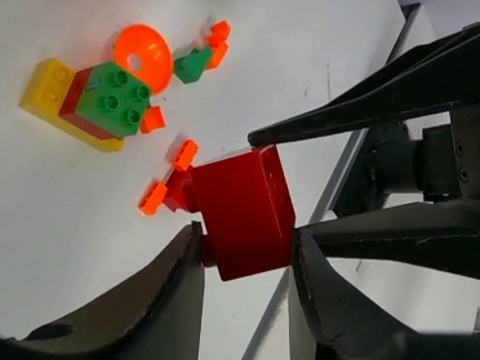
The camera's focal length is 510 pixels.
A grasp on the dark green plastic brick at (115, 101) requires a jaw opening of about 0.03 m.
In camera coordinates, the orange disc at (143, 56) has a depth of 0.34 m.
